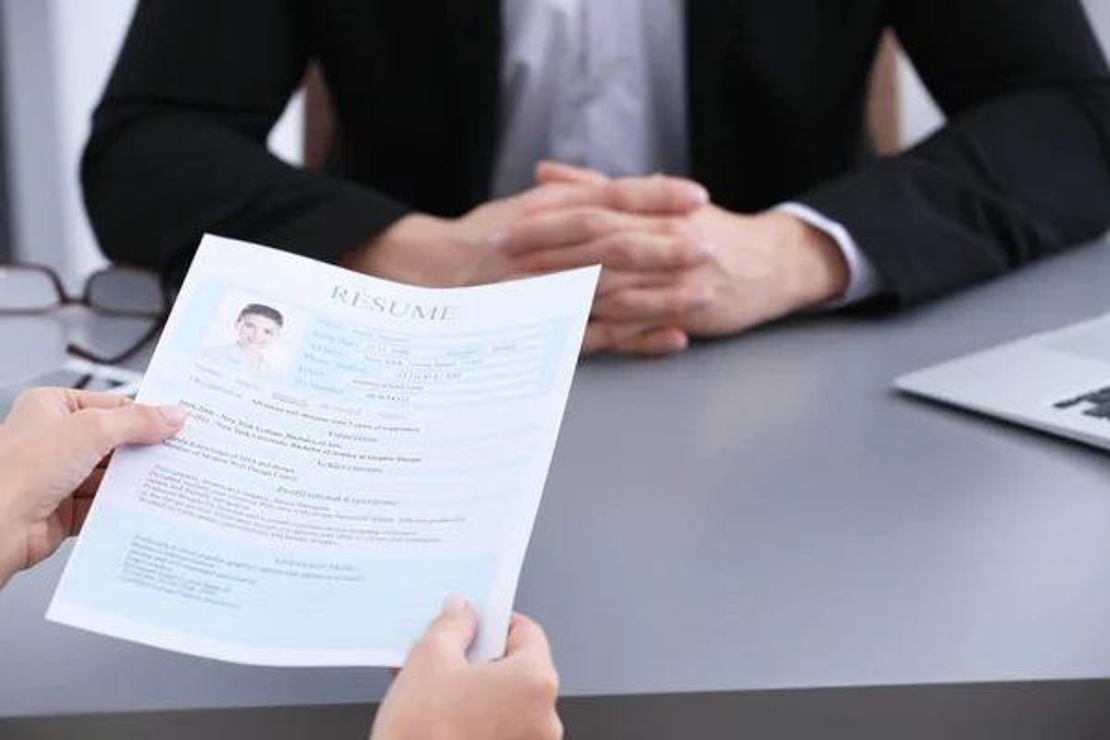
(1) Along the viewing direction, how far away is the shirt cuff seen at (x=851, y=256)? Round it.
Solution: 125 cm.
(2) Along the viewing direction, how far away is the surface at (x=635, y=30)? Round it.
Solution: 149 cm.
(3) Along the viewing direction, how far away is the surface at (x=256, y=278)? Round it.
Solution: 95 cm.
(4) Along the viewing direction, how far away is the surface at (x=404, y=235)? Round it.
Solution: 126 cm.
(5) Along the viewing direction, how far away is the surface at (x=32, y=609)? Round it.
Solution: 91 cm.
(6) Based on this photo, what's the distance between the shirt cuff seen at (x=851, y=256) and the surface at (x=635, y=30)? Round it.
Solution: 32 cm.
